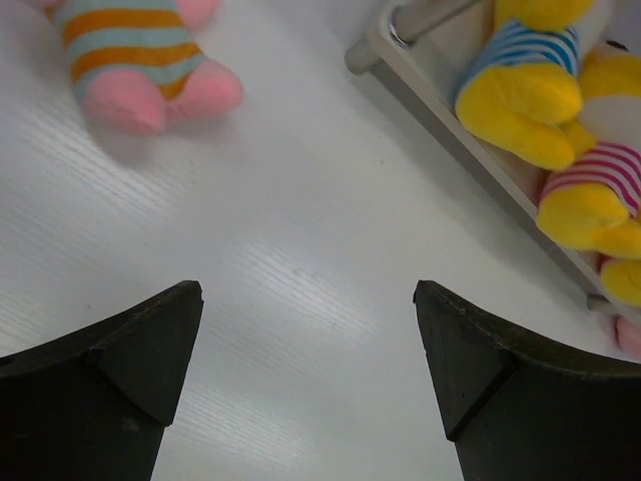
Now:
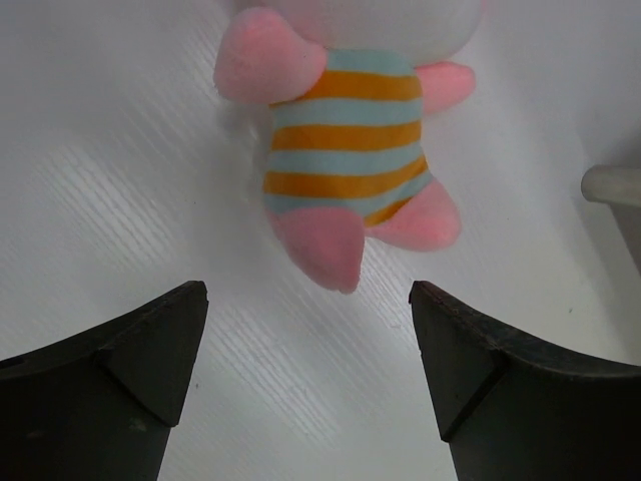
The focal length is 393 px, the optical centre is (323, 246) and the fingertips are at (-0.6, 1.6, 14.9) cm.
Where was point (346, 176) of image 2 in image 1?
[123, 47]
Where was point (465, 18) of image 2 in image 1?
out of view
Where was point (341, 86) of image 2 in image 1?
out of view
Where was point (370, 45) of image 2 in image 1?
out of view
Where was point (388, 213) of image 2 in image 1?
[180, 86]
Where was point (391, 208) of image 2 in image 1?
[181, 81]
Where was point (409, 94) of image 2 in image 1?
out of view
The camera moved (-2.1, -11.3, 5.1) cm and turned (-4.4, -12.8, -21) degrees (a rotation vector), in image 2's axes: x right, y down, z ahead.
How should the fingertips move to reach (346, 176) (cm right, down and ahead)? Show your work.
Match in image 1: (123, 47)
Lens distortion: small
Corrected for the turn = (123, 47) rotated by (4.4, 12.8, 21) degrees = (301, -21)
Parallax in y = -21 - 176 = -197 px
Pixels from centre = -21 - 246 = -267 px
Depth = (focal length · move down - pixels from centre · move ahead) / parallax = (393 · (-11.3) - (-267) · 5.1) / (-197) = (-4440.9 - (-1361.7)) / (-197) = -3079.2 / (-197) = 15.6 cm
Right of the camera = (x - centre x) · depth / focal length = (346 - 323) · 15.6 / 393 = 0.9 cm
Down from the camera = (y - centre y) · depth / focal length = (176 - 246) · 15.6 / 393 = -2.8 cm
From the fingertips = (right, down, depth) - fingertips = (0.9, -2.8, 15.6) - (-0.6, 1.6, 14.9) = (1.5, -4.4, 0.7) cm
Between the fingers? no
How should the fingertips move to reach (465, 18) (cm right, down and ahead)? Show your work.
Match in image 1: out of view, so can't triangulate
Depth ≈ 15.0 cm
Right of the camera = (x - centre x) · depth / focal length = (465 - 323) · 15.0 / 393 = 5.4 cm
Down from the camera = (y - centre y) · depth / focal length = (18 - 246) · 15.0 / 393 = -8.7 cm
From the fingertips = (right, down, depth) - fingertips = (5.4, -8.7, 15.0) - (-0.6, 1.6, 14.9) = (6.0, -10.3, 0.1) cm
Between the fingers? no
